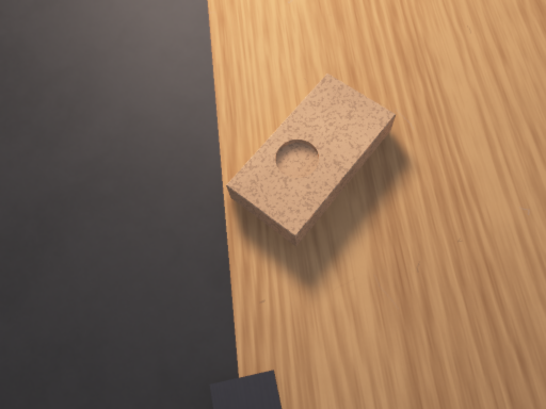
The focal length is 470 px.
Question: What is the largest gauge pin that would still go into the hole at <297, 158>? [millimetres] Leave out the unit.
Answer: 26

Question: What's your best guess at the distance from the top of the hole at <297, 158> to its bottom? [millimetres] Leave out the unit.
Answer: 4

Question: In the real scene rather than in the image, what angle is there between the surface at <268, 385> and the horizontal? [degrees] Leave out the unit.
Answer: 0

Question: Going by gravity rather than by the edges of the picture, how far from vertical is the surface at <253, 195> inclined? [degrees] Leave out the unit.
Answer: 89

